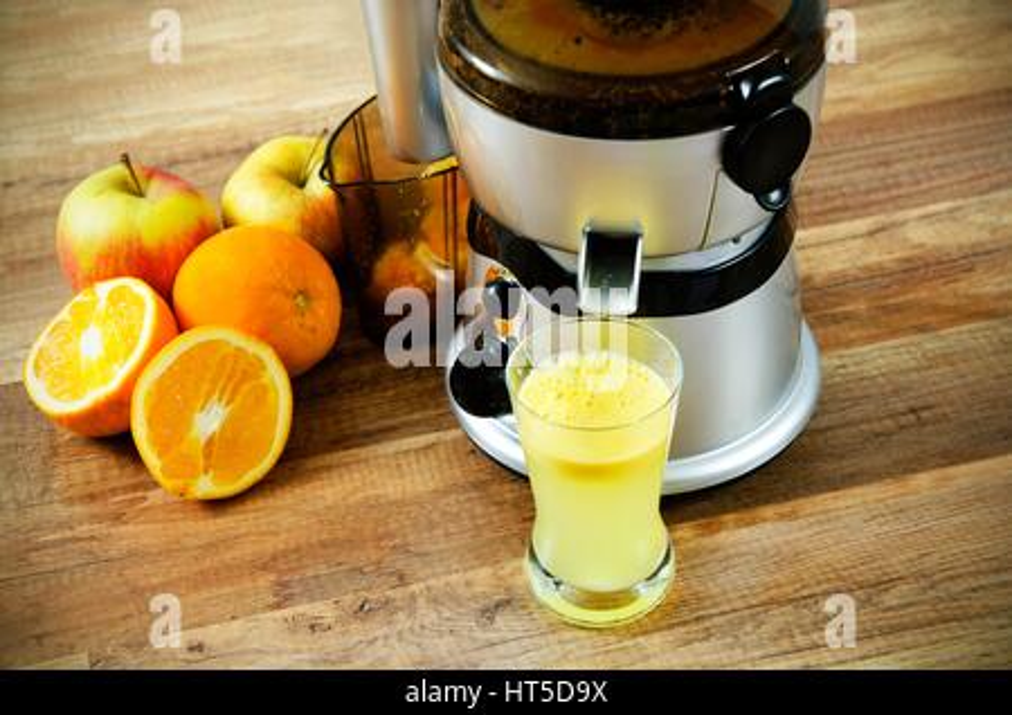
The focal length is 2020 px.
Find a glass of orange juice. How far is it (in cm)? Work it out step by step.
Position in the image: (597, 464)
Opposite edges: (592, 320), (603, 626)
Apparent size = sqrt((603 - 592)**2 + (626 - 320)**2) = 306 px
Actual size ~ 13.0 cm
Depth = focal length * actual size / apparent size = 2020 * 13.0 / 306 = 85.8 cm
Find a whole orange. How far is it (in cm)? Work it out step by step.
Position in the image: (264, 293)
Opposite edges: (185, 261), (338, 322)
Apparent size = sqrt((338 - 185)**2 + (322 - 261)**2) = 165 px
Actual size ~ 7.8 cm
Depth = focal length * actual size / apparent size = 2020 * 7.8 / 165 = 95.5 cm
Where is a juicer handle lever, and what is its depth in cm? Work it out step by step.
Position in the image: (767, 133)
Opposite edges: (767, 210), (770, 59)
Apparent size = sqrt((770 - 767)**2 + (210 - 59)**2) = 151 px
Actual size ~ 6.0 cm
Depth = focal length * actual size / apparent size = 2020 * 6.0 / 151 = 80.3 cm
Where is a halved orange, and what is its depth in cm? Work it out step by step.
Position in the image: (212, 412)
Opposite edges: (178, 495), (241, 333)
Apparent size = sqrt((241 - 178)**2 + (495 - 333)**2) = 174 px
Actual size ~ 7.9 cm
Depth = focal length * actual size / apparent size = 2020 * 7.9 / 174 = 91.7 cm
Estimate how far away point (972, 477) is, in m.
0.919
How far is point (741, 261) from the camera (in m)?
0.881
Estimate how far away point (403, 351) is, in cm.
101.4
